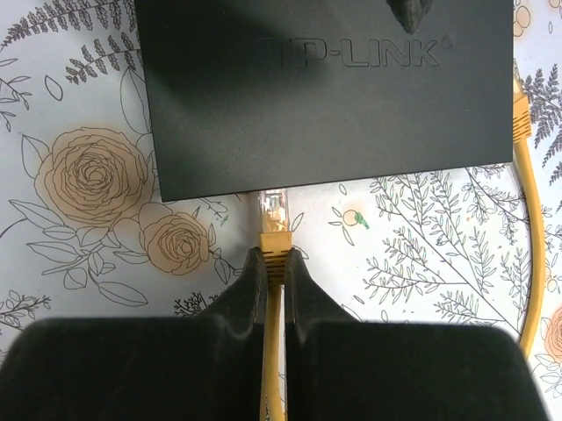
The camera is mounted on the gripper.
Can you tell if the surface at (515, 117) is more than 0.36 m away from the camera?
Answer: nope
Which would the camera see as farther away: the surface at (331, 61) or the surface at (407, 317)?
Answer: the surface at (407, 317)
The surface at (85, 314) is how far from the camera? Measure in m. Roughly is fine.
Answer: approximately 0.14 m
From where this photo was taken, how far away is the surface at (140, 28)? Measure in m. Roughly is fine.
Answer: approximately 0.11 m
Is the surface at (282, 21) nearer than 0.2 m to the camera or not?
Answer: yep
